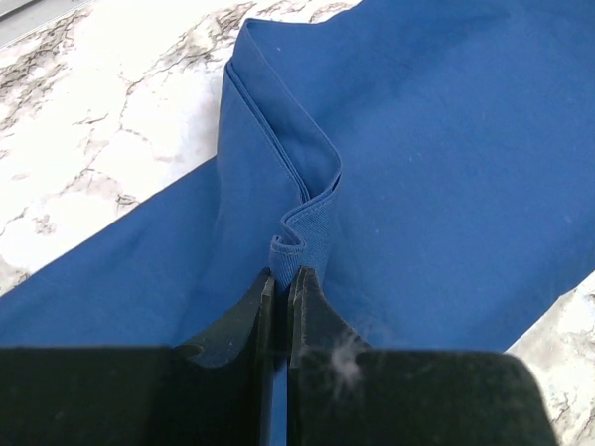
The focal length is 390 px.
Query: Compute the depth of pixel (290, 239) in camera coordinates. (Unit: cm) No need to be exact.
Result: 15
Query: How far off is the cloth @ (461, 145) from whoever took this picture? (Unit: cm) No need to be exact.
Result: 28
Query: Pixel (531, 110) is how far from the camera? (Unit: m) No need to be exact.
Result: 0.29
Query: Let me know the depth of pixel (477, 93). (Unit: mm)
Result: 290
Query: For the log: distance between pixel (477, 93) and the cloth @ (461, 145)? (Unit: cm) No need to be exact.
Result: 4
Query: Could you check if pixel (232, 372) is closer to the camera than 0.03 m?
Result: No.
